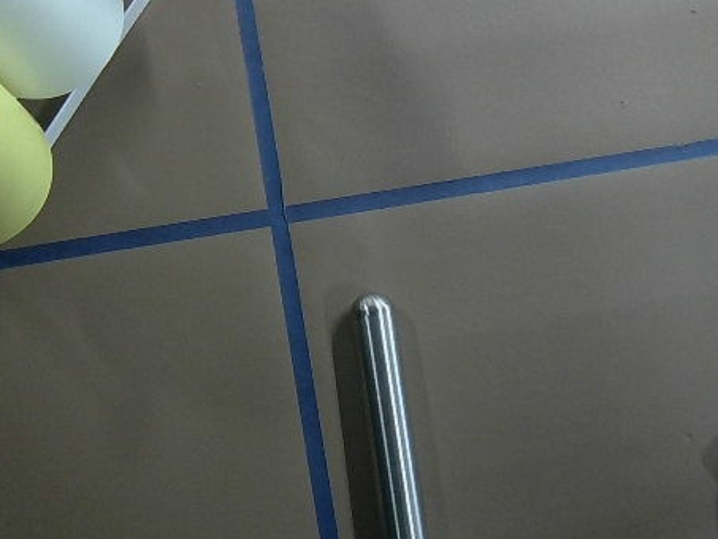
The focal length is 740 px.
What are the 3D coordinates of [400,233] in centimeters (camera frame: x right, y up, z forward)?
(2.3, 2.0, 40.7)

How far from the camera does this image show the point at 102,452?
0.393 m

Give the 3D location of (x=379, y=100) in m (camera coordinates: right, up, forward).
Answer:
(0.012, 0.095, 0.409)

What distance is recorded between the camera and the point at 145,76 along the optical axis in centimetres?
40.2

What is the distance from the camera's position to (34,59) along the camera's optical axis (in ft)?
0.952

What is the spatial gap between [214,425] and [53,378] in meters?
0.088

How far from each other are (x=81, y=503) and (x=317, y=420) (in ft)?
0.423

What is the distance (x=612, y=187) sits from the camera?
0.414 metres

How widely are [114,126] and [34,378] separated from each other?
0.460 ft

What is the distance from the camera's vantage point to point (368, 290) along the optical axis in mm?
405

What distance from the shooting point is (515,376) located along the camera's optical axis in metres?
0.407

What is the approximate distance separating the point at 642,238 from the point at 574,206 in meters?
0.043

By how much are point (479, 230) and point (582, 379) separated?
0.328ft

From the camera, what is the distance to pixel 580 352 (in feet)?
1.345

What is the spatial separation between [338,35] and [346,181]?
83 mm

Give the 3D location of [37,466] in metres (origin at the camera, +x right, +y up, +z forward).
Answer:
(-0.167, -0.102, 0.391)

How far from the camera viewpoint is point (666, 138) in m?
0.417

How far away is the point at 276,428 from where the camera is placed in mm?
399
